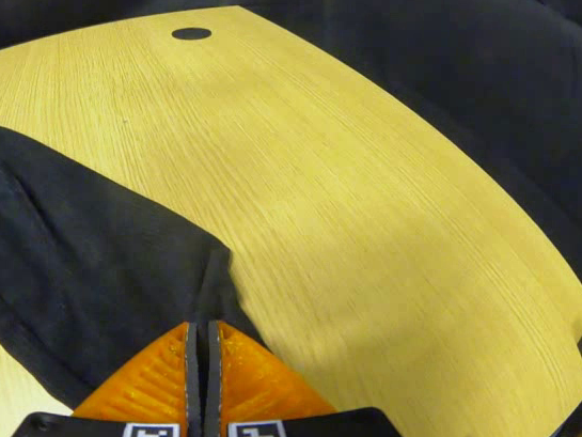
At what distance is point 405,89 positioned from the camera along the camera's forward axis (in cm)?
70.3

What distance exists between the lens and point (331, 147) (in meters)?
0.238

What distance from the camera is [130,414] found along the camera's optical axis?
0.239ft

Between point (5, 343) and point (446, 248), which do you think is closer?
point (5, 343)

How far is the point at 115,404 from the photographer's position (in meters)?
0.076

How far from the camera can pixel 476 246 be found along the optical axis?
20.0 centimetres

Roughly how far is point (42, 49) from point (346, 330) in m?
0.478

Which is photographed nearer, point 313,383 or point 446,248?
point 313,383

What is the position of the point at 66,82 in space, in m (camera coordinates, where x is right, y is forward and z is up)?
(-0.203, 0.260, 0.149)

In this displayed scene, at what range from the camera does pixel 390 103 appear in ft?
0.982

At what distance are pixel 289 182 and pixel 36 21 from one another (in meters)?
0.611

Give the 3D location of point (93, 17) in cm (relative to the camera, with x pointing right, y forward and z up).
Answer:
(-33.6, 47.7, 43.2)

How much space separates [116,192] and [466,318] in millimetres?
205

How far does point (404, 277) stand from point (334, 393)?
0.076m

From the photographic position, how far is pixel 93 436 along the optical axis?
2.19 inches

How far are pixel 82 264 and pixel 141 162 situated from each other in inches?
3.48

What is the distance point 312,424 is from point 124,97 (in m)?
0.284

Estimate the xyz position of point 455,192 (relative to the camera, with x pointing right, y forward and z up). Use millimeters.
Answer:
(118, 230, 19)

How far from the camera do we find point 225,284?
15.3cm

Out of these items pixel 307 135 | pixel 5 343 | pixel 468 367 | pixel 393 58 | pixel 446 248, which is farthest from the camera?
pixel 393 58

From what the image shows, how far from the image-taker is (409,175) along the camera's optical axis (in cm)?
23.2

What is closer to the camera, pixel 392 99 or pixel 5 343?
pixel 5 343

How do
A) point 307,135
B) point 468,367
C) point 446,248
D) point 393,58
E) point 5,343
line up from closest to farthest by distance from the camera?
point 5,343 < point 468,367 < point 446,248 < point 307,135 < point 393,58
